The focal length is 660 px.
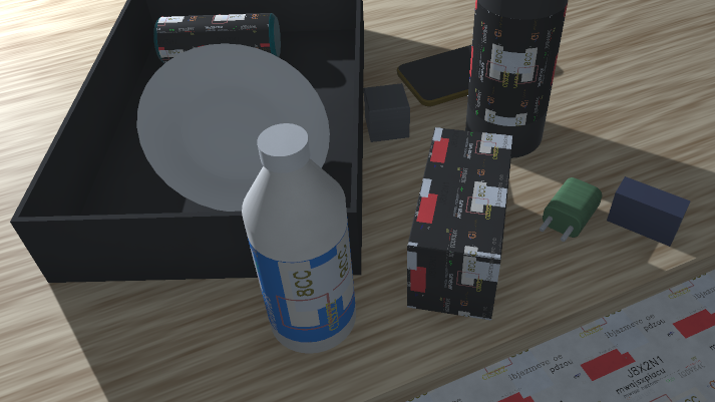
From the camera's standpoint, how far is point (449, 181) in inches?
19.84

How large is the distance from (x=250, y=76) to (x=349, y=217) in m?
0.22

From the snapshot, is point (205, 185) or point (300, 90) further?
point (300, 90)

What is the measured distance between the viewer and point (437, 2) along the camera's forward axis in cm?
84.2

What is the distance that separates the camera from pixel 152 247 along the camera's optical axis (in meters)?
0.52

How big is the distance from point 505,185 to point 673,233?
0.15 meters

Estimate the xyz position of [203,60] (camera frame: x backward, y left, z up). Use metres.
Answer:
(-0.620, 0.146, 0.132)

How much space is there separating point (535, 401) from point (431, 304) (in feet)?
3.18

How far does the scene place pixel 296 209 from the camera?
0.40 meters

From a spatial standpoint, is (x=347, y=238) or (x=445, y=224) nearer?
(x=347, y=238)

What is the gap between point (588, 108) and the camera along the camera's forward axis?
67.5cm

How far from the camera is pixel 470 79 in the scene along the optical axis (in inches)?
23.81

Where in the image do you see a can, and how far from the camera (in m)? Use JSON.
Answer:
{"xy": [216, 31], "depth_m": 0.724}

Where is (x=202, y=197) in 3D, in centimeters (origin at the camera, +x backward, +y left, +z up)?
(-56.7, 13.3, 0.3)

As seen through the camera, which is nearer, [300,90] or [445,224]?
[445,224]

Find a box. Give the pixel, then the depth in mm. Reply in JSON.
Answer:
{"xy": [459, 224], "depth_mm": 473}

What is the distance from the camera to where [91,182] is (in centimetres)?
62.6

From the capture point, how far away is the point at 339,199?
0.42 meters

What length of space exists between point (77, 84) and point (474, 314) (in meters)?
0.53

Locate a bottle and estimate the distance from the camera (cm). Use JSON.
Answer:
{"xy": [300, 244], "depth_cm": 40.3}

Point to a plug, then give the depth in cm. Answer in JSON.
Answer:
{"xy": [571, 208], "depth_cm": 54.5}
